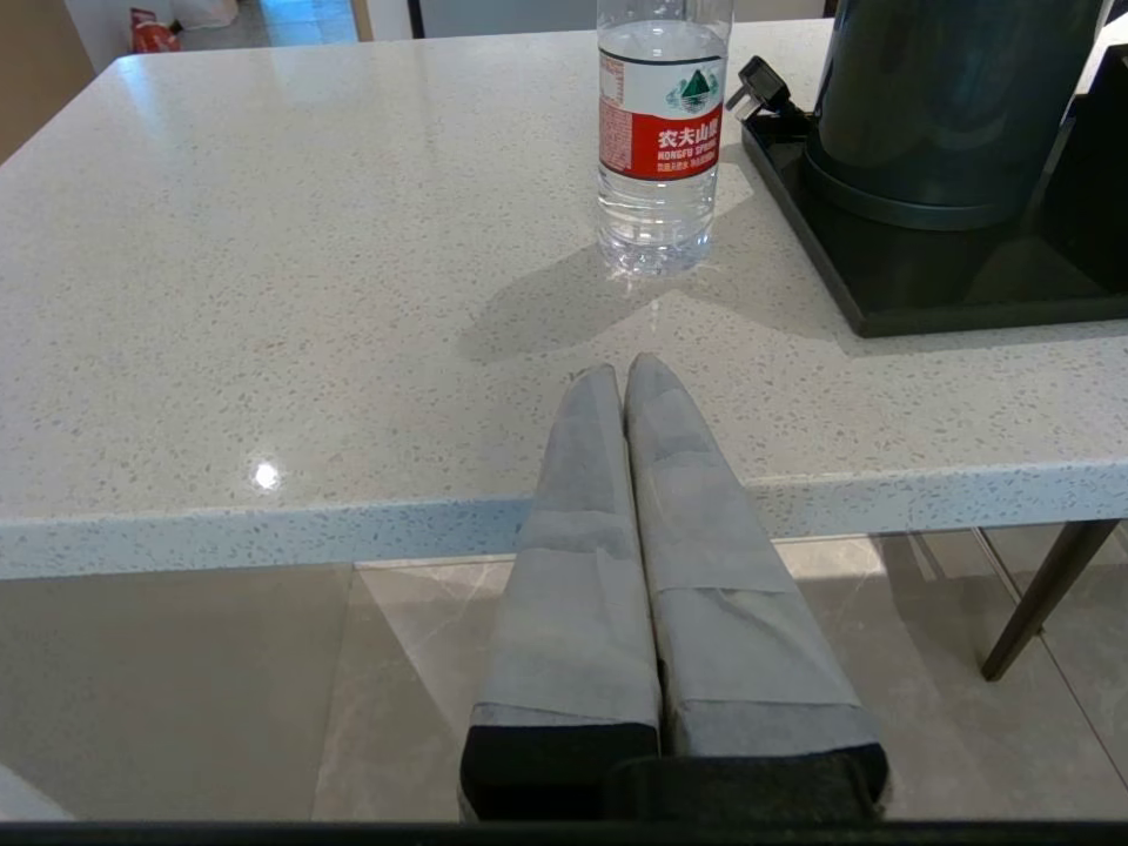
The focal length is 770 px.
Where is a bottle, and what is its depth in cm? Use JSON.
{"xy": [662, 37], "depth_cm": 34.8}
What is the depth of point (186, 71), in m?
0.726
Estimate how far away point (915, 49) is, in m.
0.402
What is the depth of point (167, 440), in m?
0.360
